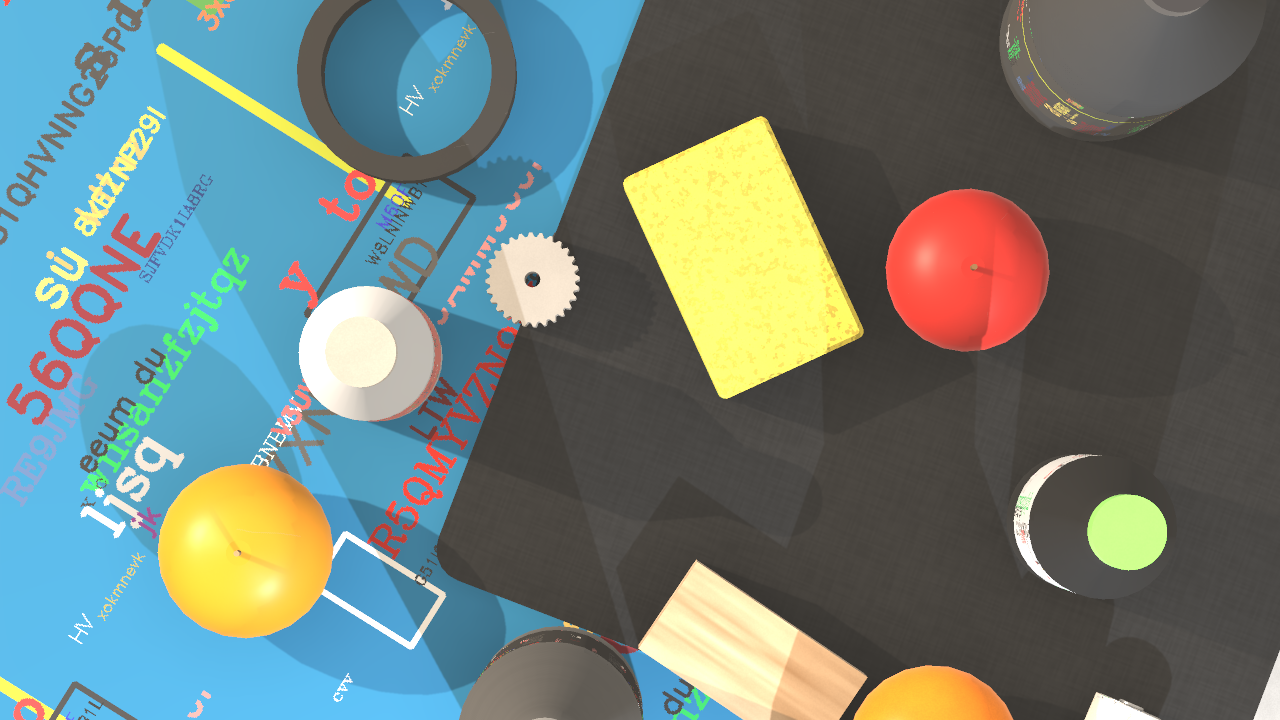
[INFO] the bottle @ <370, 354> distance from viewpoint (m): 1.89
[INFO] the gear @ <527, 263>–the bottle @ <370, 354> distance (m): 0.12
[INFO] the gear @ <527, 263> camera distance (m): 1.99
[INFO] measured depth of the sponge @ <743, 257> (m): 1.98
[INFO] pixel <30, 239> or pixel <1214, 6> farther away: pixel <30, 239>
[INFO] distance pixel <1214, 6> to the sponge @ <743, 257> (m): 0.31
[INFO] sensor-to-pixel <771, 353> distance (m): 1.98
[INFO] lens-to-pixel <721, 615> distance (m): 1.97
